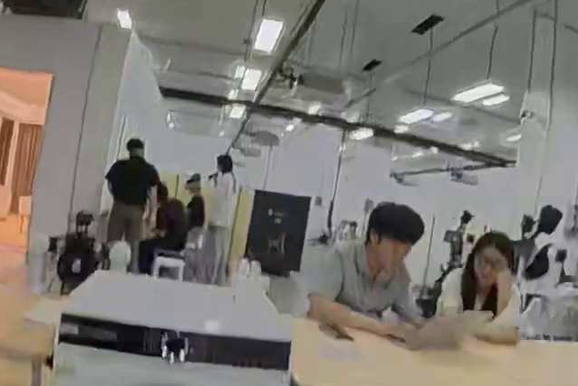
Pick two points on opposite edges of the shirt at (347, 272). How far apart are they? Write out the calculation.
Physical size ≈ 48.7 cm
Edges: (304, 257), (411, 294)
Size in the image = √((411 - 304)² + (294 - 257)²) = 113 px
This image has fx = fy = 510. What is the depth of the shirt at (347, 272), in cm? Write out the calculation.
Distance from the camera = focal length · physical size / size in the image = 510 · 48.7 / 113 = 219.8 cm
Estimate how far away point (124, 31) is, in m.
5.724
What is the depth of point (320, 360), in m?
1.462
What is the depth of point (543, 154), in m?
5.973
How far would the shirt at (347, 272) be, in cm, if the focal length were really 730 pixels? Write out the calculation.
Distance from the camera = focal length · physical size / size in the image = 730 · 48.7 / 113 = 314.6 cm
